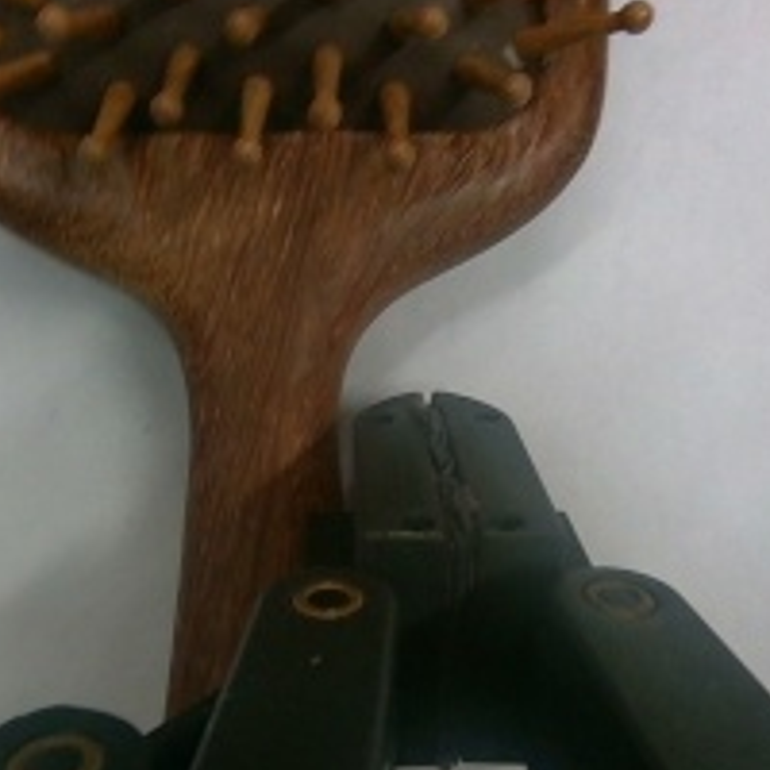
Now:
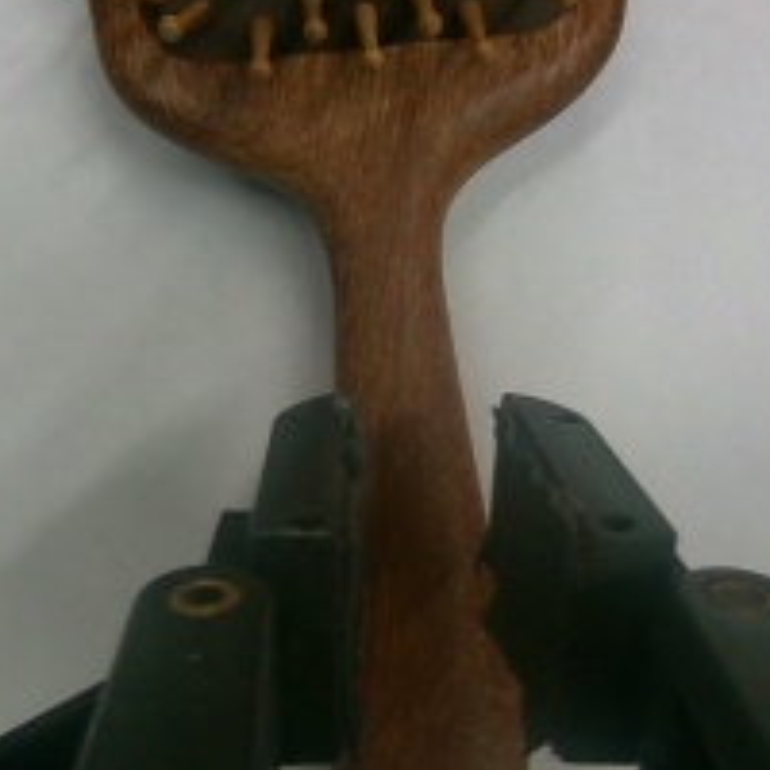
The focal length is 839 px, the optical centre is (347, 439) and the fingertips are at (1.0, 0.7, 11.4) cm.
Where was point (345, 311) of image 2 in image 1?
[199, 473]
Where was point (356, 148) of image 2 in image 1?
[232, 261]
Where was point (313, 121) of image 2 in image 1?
[181, 220]
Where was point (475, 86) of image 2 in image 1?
[396, 195]
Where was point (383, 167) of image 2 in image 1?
[265, 289]
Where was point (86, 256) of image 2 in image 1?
out of view
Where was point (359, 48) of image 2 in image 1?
[236, 134]
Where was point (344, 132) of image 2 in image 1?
[219, 239]
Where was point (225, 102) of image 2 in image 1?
[68, 184]
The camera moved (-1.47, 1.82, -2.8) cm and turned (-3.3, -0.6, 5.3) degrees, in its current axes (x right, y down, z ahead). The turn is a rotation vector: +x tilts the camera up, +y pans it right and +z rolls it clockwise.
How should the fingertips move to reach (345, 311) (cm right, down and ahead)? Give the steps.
Match in image 1: (199, 473)
Lens distortion: small
Corrected for the turn = (199, 473) rotated by (3.3, 0.6, -5.3) degrees = (210, 438)
Parallax in x = 210 - 345 = -135 px
Pixels from centre = 210 - 347 = -137 px
Depth = (focal length × move right - pixels from centre × move ahead) / parallax = (839 × (-1.47) - (-137) × (-2.8)) / (-135) = (-1233.33 - 383.6) / (-135) = -1616.93 / (-135) = 12.0 cm
Right of the camera = (x - centre x) × depth / focal length = (345 - 347) × 12.0 / 839 = 0.0 cm
Down from the camera = (y - centre y) × depth / focal length = (311 - 439) × 12.0 / 839 = -1.8 cm
From the fingertips = (right, down, depth) - fingertips = (0.0, -1.8, 12.0) - (1.0, 0.7, 11.4) = (-1.0, -2.5, 0.6) cm
Between the fingers? no
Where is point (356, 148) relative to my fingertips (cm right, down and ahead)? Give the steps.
Match in image 1: (232, 261)
Lens distortion: small
Corrected for the turn = (232, 261) rotated by (3.3, 0.6, -5.3) degrees = (221, 221)
Parallax in x = 221 - 356 = -135 px
Pixels from centre = 221 - 347 = -126 px
Depth = (focal length × move right - pixels from centre × move ahead) / parallax = (839 × (-1.47) - (-126) × (-2.8)) / (-135) = (-1233.33 - 352.8) / (-135) = -1586.13 / (-135) = 11.7 cm
Right of the camera = (x - centre x) × depth / focal length = (356 - 347) × 11.7 / 839 = 0.1 cm
Down from the camera = (y - centre y) × depth / focal length = (148 - 439) × 11.7 / 839 = -4.1 cm
From the fingertips = (right, down, depth) - fingertips = (0.1, -4.1, 11.7) - (1.0, 0.7, 11.4) = (-0.9, -4.8, 0.3) cm
Between the fingers? no
